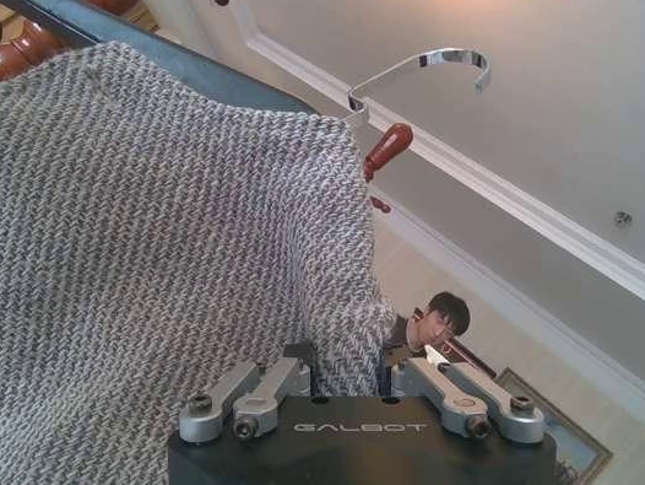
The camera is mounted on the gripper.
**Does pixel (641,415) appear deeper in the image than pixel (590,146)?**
Yes

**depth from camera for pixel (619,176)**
About 2.24m

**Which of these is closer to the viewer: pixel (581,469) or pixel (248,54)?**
Pixel (581,469)

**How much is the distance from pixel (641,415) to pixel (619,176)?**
About 1.86m

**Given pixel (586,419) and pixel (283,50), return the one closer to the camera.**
Pixel (586,419)

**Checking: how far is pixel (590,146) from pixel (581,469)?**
About 2.12m

